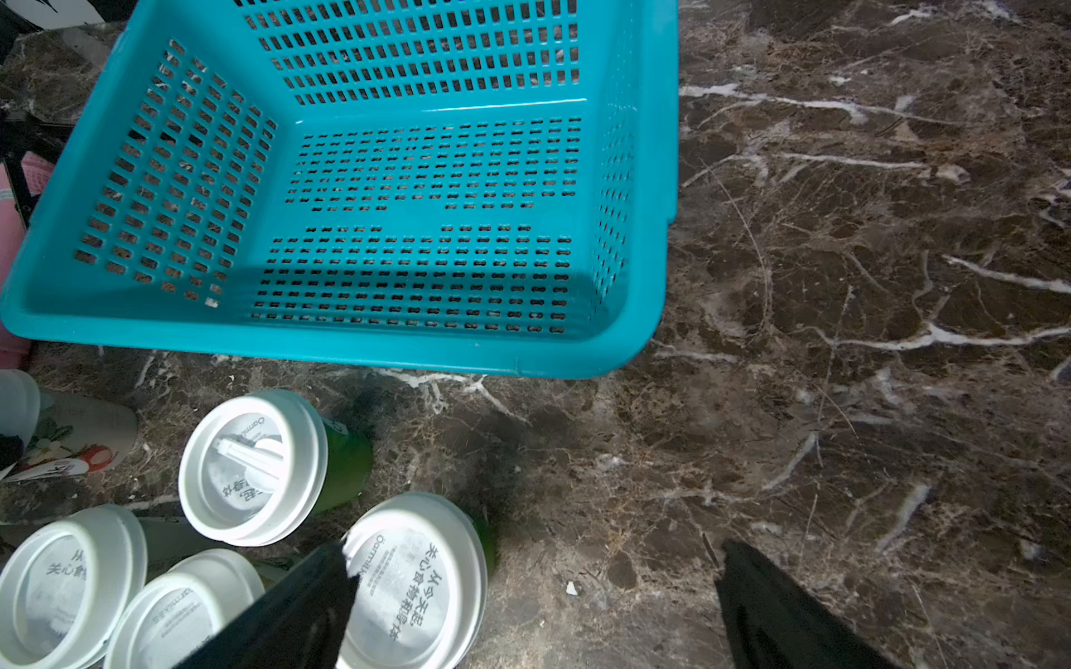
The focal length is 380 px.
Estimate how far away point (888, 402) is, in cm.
20.9
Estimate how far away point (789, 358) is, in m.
0.22
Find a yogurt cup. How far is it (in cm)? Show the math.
Pixel: (273, 463)
Edge pixels: (232, 400), (302, 521)
Size in the image = sqrt((302 - 232)**2 + (521 - 400)**2) = 140 px
Physical size ~ 6.8 cm
Depth = focal length * physical size / size in the image = 380 * 6.8 / 140 = 18.5 cm
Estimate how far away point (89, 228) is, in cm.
23.0
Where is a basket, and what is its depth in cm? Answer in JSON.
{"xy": [358, 182], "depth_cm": 31.7}
